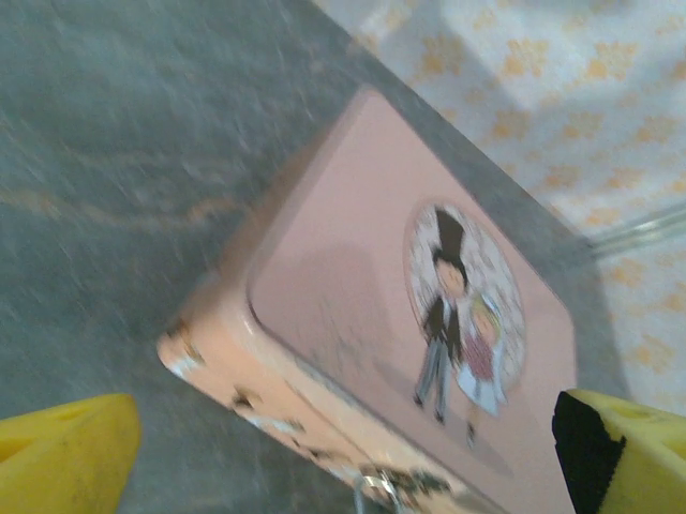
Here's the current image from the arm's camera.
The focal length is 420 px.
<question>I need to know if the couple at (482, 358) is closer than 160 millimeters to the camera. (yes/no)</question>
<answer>no</answer>
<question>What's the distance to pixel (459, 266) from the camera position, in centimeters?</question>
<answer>Approximately 24.3 centimeters.</answer>
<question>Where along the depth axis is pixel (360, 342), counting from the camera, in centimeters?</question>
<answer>The depth is 17.2 centimeters.</answer>
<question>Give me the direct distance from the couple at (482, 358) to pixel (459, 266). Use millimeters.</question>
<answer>Around 53 millimeters.</answer>
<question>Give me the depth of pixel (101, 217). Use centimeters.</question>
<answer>Around 20.5 centimeters.</answer>
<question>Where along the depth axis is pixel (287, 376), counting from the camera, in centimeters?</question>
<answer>Looks like 15.5 centimeters.</answer>
